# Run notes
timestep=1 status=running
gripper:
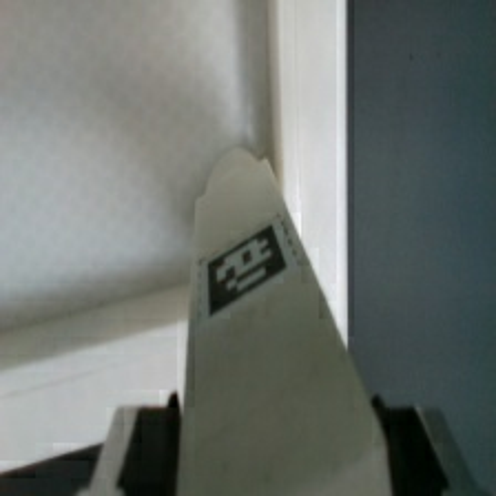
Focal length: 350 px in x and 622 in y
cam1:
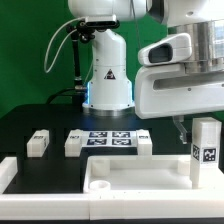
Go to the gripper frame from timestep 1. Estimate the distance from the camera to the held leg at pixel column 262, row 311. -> about 7.9 cm
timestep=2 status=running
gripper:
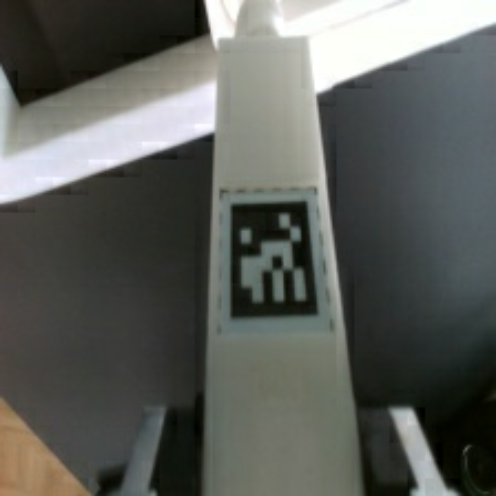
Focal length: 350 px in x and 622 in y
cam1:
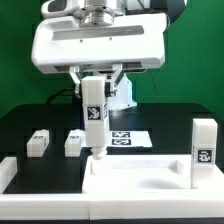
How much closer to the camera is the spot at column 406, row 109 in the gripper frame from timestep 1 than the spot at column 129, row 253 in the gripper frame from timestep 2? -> 12.9 cm
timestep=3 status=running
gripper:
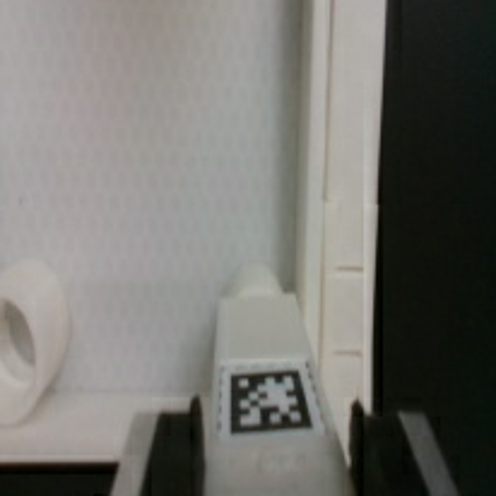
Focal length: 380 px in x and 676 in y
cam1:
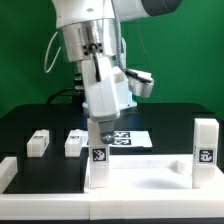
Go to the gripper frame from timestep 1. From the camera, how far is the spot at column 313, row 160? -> about 15.0 cm
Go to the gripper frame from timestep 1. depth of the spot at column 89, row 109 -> about 15.9 cm
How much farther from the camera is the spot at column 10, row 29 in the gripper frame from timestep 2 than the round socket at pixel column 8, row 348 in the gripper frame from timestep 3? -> 3.8 cm
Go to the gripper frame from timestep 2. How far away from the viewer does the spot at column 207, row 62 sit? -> about 21.5 cm
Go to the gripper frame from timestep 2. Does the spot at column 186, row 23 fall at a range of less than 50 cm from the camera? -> yep
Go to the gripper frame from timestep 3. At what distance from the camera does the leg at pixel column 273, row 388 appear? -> about 9.3 cm
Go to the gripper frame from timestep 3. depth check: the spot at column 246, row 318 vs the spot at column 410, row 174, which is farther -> the spot at column 410, row 174
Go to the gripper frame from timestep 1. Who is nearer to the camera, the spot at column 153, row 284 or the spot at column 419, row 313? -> the spot at column 153, row 284
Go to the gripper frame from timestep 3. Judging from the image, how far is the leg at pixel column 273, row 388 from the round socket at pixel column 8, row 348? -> about 14.4 cm
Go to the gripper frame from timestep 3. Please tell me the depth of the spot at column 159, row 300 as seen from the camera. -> about 18.1 cm
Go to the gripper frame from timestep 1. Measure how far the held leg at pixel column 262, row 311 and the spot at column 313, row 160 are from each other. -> about 8.1 cm
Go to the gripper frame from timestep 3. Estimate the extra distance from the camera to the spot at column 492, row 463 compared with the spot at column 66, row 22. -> about 3.4 cm
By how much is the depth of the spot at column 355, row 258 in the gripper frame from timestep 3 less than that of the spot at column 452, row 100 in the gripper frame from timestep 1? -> 2.9 cm
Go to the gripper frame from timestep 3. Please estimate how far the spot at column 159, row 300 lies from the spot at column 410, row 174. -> about 12.4 cm
